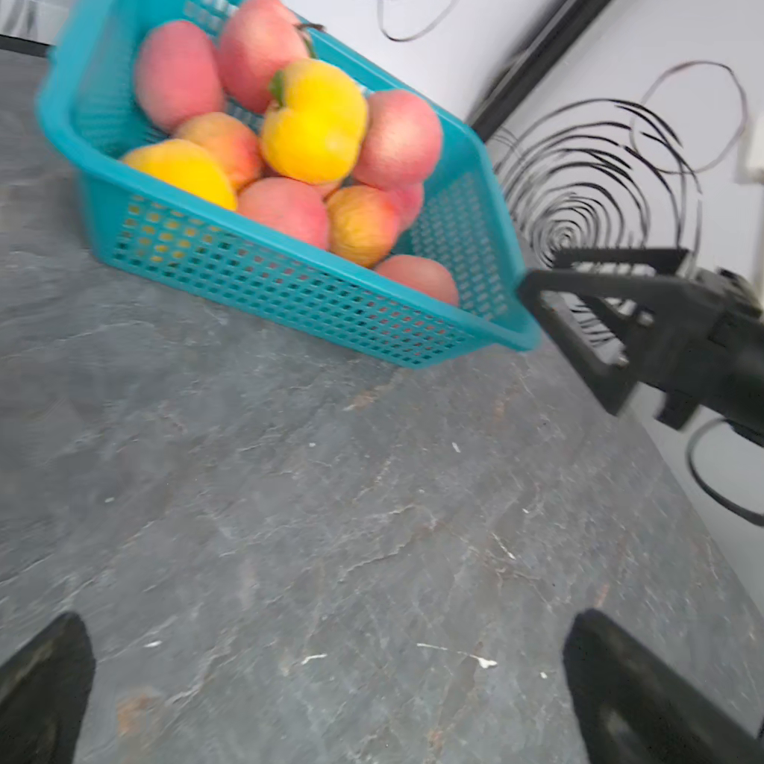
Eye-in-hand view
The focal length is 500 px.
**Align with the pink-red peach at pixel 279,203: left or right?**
left

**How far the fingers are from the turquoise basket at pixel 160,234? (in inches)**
9.9

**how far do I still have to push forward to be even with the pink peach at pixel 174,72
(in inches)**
14.0

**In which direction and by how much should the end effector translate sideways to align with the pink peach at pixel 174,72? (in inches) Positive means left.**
4.4

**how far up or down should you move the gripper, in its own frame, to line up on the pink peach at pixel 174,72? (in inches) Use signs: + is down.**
-3.6

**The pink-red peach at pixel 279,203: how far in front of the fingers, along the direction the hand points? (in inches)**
11.6

